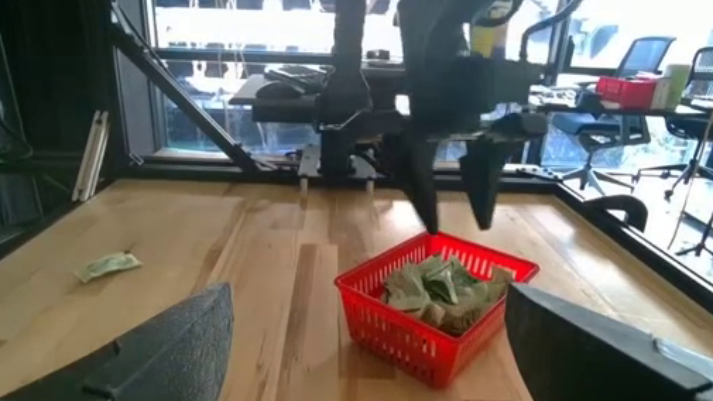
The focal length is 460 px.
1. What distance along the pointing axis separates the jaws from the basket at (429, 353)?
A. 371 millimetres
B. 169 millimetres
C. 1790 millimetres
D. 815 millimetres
B
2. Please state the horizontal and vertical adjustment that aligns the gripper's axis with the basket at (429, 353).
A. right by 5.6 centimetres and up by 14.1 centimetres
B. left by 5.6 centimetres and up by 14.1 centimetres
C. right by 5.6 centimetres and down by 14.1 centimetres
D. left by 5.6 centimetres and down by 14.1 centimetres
C
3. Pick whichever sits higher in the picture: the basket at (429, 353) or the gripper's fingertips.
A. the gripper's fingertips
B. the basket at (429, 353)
A
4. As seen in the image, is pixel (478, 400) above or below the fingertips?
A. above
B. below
B
